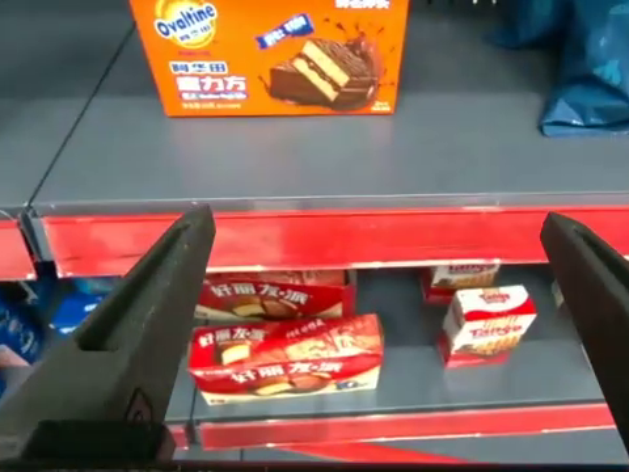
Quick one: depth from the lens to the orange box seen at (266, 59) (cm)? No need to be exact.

Approximately 29 cm.

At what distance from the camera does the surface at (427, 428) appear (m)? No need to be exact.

That's 0.57 m.

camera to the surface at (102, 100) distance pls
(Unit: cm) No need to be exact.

I'd estimate 35 cm.

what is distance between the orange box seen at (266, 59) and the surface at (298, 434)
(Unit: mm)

About 477 mm apart.

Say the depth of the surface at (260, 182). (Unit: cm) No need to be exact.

28 cm.

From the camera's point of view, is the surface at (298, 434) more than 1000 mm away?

No.

